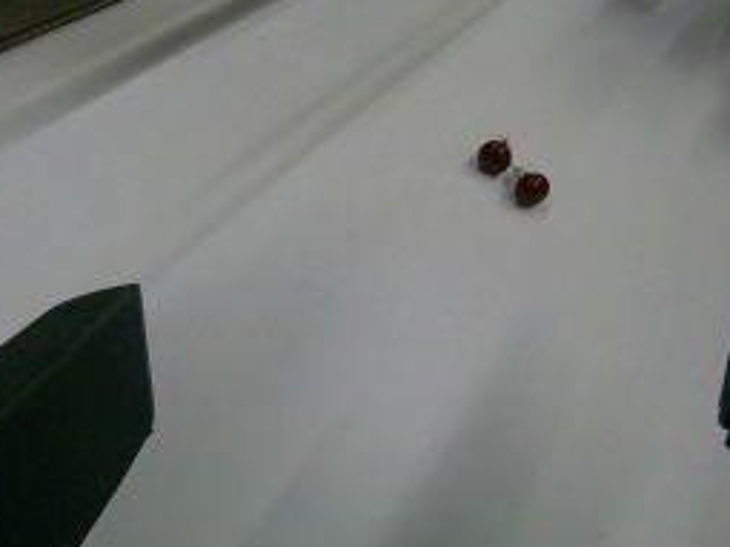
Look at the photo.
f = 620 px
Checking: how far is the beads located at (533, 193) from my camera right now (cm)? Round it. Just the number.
20

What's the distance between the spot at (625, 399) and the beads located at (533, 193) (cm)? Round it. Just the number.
7

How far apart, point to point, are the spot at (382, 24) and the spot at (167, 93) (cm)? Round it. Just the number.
10

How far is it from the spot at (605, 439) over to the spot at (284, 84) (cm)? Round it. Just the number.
16

